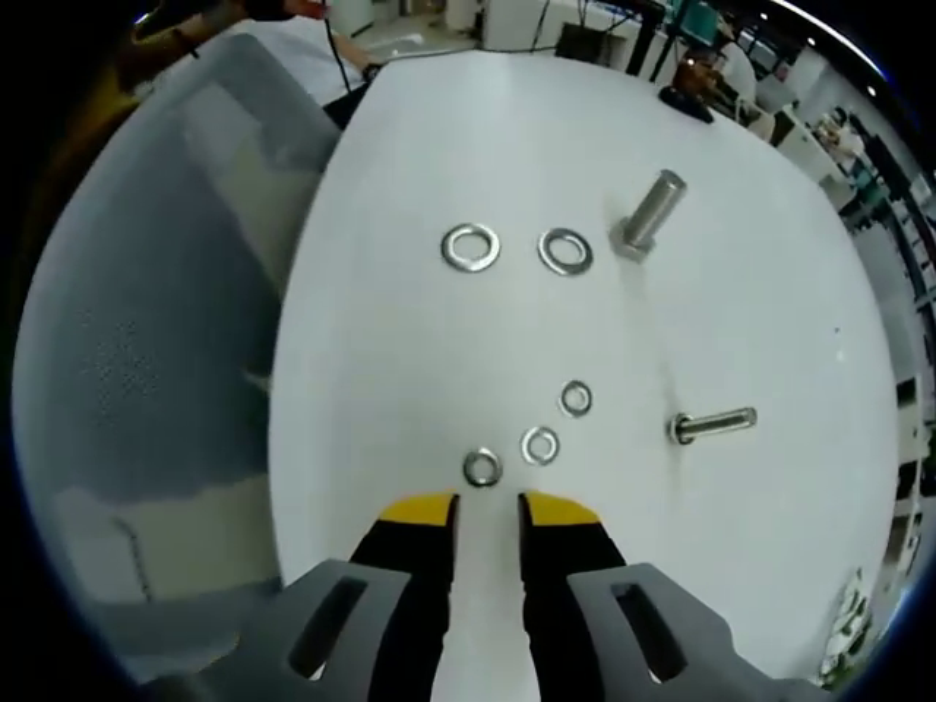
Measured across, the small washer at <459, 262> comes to 34 millimeters.
